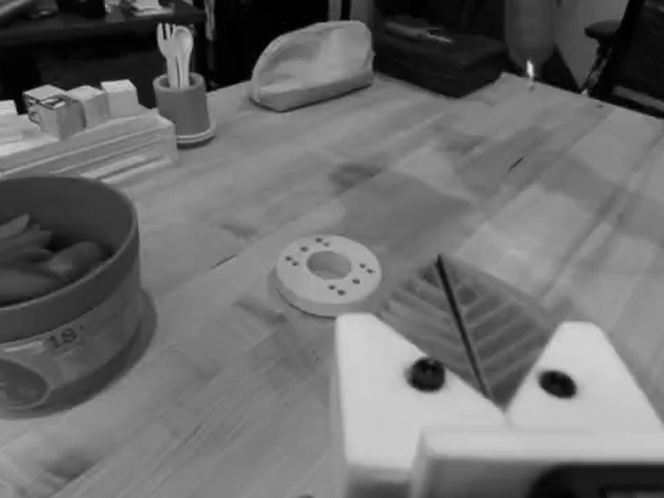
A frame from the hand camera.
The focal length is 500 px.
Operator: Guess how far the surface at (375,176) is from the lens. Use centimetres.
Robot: It's about 58.6 centimeters away.
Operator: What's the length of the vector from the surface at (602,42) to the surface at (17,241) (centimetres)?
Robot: Around 181.3 centimeters, point to point.
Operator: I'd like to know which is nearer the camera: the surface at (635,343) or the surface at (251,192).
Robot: the surface at (635,343)
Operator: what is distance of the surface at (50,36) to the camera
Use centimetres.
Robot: It's roughly 124.0 centimeters from the lens.
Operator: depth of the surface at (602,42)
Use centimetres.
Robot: Roughly 164.2 centimeters.
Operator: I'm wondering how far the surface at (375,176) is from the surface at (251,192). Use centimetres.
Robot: Around 14.8 centimeters, point to point.
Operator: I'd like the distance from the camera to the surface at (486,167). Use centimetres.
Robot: 63.2 centimeters or so.
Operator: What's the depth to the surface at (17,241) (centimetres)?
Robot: Around 32.8 centimeters.
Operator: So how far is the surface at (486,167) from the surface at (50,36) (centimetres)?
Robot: roughly 116.6 centimeters
